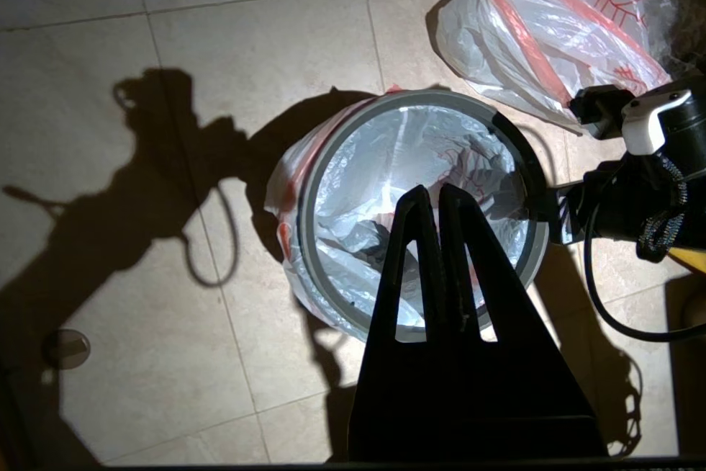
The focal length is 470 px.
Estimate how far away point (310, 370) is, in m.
0.741
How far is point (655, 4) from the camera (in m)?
0.714
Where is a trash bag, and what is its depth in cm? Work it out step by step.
Pixel: (541, 36)
Opposite edges: (437, 44), (649, 44)
Span in pixels = 649 - 437 = 212 px
Real span ≈ 29.1 cm
Distance = focal length · real span / span in pixels = 470 · 29.1 / 212 = 64.5 cm
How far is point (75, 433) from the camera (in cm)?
66.7
